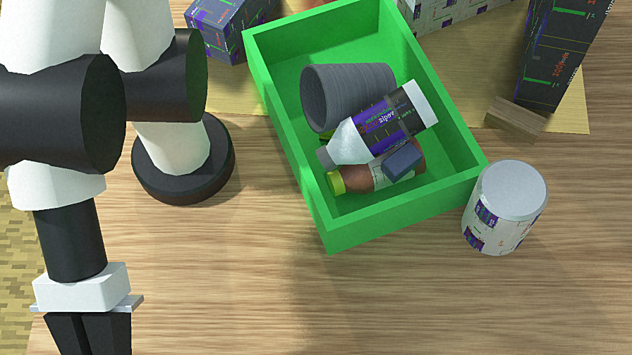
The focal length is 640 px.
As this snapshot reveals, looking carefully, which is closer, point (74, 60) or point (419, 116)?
point (74, 60)

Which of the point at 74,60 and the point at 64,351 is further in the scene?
the point at 64,351

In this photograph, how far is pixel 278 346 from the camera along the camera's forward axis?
0.709m

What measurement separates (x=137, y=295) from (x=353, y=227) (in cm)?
25.2

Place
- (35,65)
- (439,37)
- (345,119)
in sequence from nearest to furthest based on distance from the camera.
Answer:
(35,65)
(345,119)
(439,37)

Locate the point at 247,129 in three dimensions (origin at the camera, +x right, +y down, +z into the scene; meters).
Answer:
(-0.091, -0.064, 0.841)

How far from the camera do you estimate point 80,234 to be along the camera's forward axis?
1.707 ft

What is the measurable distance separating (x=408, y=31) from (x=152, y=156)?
0.353 m

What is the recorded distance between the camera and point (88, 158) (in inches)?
18.85

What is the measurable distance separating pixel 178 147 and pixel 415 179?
11.41 inches

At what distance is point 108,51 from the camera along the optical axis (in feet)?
1.962

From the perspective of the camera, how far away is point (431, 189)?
27.82 inches

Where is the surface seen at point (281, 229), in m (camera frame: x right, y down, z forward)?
(-0.041, 0.064, 0.773)

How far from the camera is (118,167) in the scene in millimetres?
822

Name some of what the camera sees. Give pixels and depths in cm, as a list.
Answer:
- can (503, 206): 65.7 cm
- block (401, 162): 72.1 cm
- bottle (378, 127): 70.1 cm

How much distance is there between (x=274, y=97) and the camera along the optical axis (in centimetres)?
77.1

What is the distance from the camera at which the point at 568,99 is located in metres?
0.843

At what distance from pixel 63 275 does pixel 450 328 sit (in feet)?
1.356
